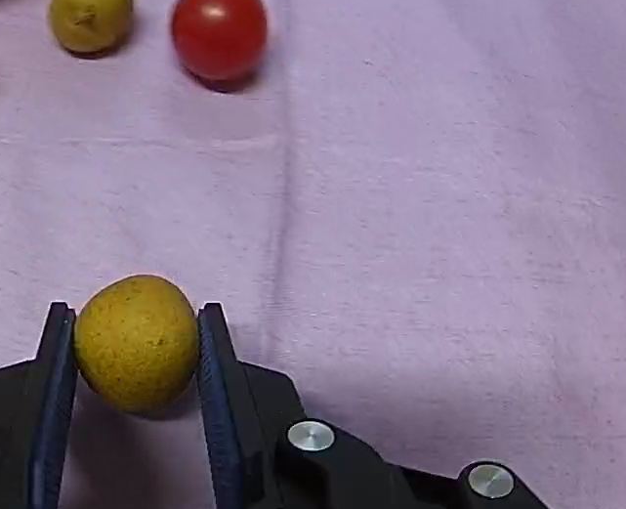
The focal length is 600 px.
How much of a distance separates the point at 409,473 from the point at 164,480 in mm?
57

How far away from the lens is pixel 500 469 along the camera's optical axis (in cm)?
8.1

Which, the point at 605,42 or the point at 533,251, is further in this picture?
the point at 605,42

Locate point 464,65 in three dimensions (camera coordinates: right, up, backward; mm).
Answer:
(52, 58, -186)

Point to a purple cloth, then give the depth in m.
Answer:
(477, 140), 0.172 m

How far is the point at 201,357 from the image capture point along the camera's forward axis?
0.11 metres

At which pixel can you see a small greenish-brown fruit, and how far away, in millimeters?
[91,10], 156 millimeters

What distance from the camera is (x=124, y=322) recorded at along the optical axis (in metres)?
0.11

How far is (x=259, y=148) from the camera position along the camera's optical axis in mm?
162

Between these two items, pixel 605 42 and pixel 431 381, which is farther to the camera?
pixel 605 42

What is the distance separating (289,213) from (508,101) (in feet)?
0.27

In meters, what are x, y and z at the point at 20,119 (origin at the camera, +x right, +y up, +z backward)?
(-0.083, 0.038, -0.154)

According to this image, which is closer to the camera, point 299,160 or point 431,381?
point 431,381

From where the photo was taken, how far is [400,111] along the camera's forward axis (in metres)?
0.17

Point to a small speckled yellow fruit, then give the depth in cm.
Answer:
(137, 342), 10.5 cm

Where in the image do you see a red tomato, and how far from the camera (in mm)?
(220, 29), 156 mm

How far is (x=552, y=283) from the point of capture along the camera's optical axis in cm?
15.3

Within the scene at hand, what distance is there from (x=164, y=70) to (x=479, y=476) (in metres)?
0.14

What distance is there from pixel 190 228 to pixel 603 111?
0.474ft

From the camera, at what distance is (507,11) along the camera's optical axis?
20.4 centimetres

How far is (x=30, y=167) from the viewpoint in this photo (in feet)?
0.48
